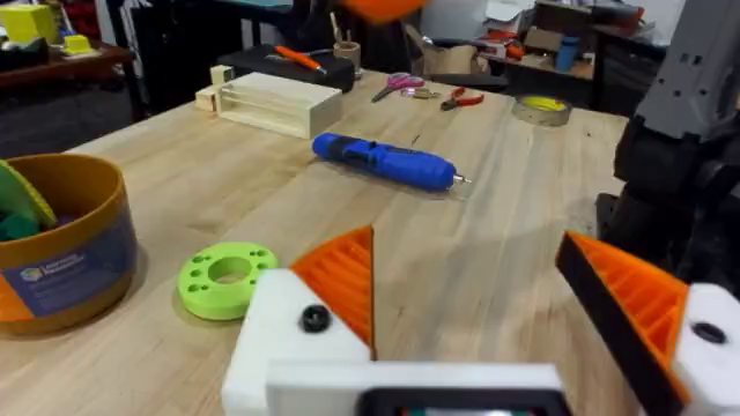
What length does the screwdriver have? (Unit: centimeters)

Physically, the screwdriver is about 22.7 centimeters in length.

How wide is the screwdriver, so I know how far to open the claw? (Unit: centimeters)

The physical width of the screwdriver comes out to 4.6 centimeters.

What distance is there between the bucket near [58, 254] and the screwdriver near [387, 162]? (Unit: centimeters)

The estimated distance from the screwdriver to the bucket is 36.6 centimeters.

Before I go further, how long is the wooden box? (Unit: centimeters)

In the real world, the longest dimension of the wooden box is about 21.4 centimeters.

